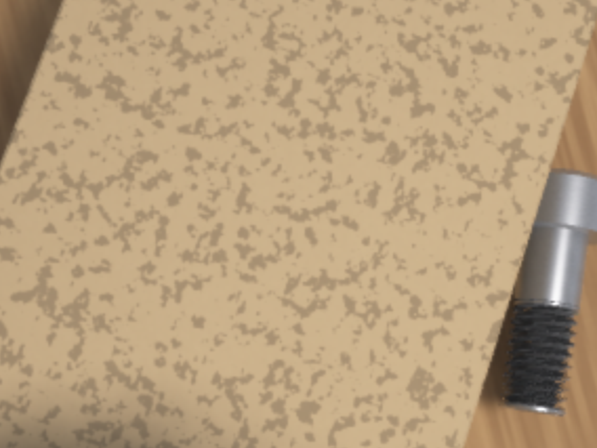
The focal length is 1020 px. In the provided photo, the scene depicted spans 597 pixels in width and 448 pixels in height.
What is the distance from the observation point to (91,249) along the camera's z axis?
218mm

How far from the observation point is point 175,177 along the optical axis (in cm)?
22.3

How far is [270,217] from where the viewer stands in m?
0.22

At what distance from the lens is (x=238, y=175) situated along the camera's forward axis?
22.4 centimetres

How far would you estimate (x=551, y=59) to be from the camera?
237 millimetres

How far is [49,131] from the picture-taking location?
22.1cm
